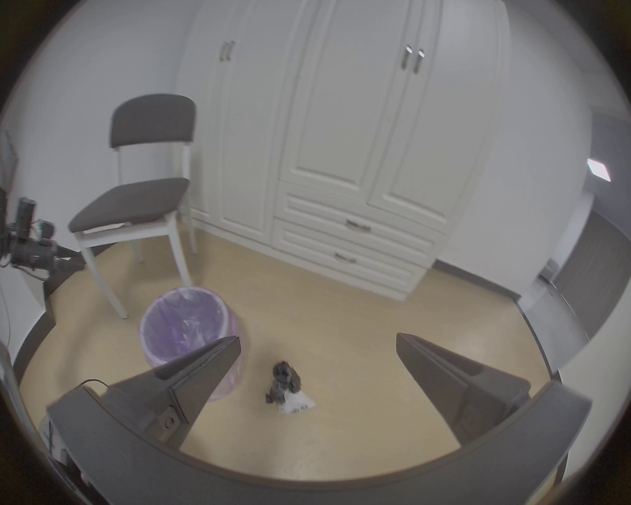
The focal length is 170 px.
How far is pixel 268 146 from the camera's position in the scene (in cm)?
64.6

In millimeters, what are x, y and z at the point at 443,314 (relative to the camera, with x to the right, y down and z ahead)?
(783, 374, 859)

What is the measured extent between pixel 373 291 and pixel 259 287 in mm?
598

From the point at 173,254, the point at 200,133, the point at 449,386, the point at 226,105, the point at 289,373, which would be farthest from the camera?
the point at 173,254

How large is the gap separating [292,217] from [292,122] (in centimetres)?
41.1

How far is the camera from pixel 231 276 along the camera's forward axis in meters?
0.79

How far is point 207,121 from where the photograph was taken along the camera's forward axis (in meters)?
0.63

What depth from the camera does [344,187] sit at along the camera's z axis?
65.7 cm

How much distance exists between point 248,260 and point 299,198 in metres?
0.45

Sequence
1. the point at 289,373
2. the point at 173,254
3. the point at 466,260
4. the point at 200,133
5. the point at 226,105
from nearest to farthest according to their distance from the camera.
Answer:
1. the point at 289,373
2. the point at 226,105
3. the point at 200,133
4. the point at 173,254
5. the point at 466,260

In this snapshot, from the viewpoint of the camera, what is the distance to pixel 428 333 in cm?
72.7

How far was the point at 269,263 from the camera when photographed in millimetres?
929

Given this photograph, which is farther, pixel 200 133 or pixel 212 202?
pixel 212 202

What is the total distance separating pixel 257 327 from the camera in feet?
2.00

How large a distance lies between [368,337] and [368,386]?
0.21m

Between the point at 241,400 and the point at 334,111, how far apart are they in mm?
1015

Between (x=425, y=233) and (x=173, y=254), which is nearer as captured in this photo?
(x=425, y=233)

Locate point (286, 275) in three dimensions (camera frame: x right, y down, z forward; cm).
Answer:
(-15.1, 11.9, 88.1)

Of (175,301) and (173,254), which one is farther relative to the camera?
(173,254)

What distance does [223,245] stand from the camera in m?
0.96

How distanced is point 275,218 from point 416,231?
2.150 ft

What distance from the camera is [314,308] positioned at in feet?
2.43

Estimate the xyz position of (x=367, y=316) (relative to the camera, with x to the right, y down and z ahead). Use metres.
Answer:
(0.248, 0.302, 0.761)
